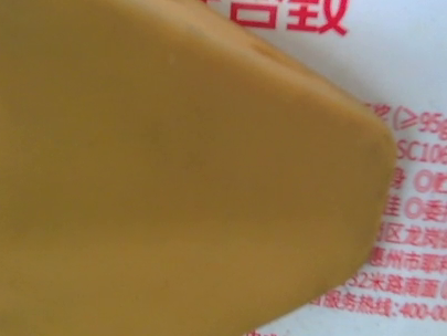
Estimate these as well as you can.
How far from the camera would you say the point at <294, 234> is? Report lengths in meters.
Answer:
I'd estimate 0.053 m.
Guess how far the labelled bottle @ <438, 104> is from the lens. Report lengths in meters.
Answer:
That's 0.050 m.
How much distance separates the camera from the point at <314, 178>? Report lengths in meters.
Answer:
Close to 0.051 m.
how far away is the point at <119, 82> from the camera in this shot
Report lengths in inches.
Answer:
Maybe 1.6 in.
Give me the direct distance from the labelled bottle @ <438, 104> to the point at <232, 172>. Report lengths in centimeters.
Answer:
roughly 2.6 cm
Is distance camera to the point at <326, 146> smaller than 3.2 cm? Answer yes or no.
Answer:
no
